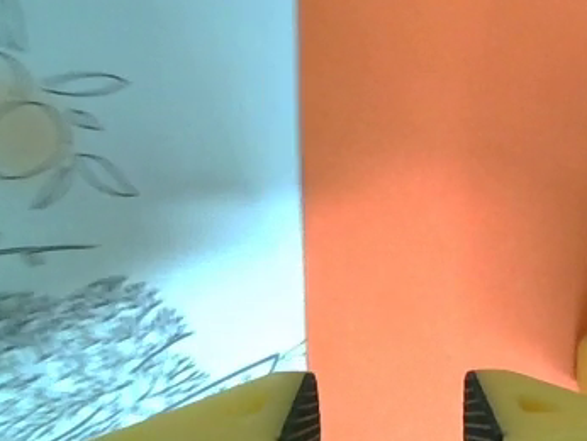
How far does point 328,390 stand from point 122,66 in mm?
74

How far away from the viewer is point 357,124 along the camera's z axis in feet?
0.40

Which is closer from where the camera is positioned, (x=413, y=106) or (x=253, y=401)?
(x=253, y=401)

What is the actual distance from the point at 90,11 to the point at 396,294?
0.08 meters

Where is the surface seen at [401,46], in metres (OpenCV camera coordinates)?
(0.020, -0.033, 0.121)

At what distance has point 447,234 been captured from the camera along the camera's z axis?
0.439 ft

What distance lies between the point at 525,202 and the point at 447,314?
29 millimetres

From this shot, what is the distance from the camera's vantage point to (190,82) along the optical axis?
11.1cm

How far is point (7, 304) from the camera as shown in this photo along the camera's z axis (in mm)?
110

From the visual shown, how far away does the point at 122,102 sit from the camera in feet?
0.35

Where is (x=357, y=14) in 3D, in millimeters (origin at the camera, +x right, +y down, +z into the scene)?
(11, -37, 117)

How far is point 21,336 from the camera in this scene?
11.2 centimetres

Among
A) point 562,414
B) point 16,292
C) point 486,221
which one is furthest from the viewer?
point 486,221

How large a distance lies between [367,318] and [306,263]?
0.02 m

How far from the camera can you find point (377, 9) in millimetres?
118

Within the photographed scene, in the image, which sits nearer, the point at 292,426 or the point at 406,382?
the point at 292,426

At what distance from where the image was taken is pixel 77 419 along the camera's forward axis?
12.0 centimetres

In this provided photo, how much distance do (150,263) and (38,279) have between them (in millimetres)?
17

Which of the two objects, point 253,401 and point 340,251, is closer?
point 253,401

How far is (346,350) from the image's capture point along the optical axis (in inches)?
5.33

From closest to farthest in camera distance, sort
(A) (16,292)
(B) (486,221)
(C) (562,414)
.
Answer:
(C) (562,414)
(A) (16,292)
(B) (486,221)

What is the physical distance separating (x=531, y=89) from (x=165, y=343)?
86 millimetres

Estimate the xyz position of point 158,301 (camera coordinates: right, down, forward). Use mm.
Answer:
(-23, 14, 119)
